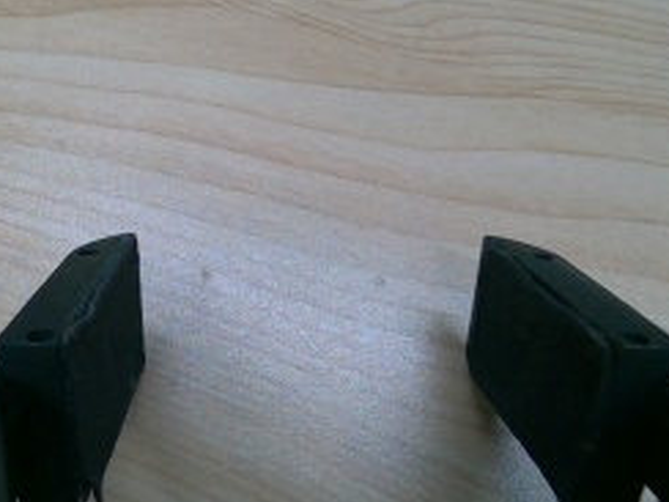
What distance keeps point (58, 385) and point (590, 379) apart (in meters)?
0.059

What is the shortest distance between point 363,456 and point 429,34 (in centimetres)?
10.4

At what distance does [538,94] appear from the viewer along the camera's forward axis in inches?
5.70

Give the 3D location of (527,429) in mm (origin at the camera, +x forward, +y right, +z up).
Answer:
(81, 25, -23)

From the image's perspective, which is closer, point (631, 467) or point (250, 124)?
point (631, 467)

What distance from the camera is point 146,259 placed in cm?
11.2

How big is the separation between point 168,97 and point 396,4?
0.065 m

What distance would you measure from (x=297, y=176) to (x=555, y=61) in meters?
0.072

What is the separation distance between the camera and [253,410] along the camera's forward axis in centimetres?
10.0

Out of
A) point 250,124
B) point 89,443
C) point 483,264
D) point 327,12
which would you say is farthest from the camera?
point 327,12

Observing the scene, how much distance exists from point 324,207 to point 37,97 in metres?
0.071

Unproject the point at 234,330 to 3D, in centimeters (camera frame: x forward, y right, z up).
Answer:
(10.7, -1.8, -1.4)

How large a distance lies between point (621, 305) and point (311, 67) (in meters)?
0.092

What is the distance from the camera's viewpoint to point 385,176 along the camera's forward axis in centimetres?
12.8

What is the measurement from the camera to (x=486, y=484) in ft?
0.324

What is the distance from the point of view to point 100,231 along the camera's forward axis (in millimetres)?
114

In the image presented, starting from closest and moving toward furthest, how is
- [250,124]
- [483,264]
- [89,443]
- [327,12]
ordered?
[89,443], [483,264], [250,124], [327,12]

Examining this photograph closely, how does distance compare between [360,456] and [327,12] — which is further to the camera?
[327,12]

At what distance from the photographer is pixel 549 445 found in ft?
0.254

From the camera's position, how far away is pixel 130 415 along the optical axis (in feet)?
0.318

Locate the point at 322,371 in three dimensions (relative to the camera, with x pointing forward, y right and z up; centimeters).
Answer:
(10.5, -0.2, -2.1)

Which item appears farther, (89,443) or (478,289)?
(478,289)

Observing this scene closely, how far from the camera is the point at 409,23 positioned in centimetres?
15.3
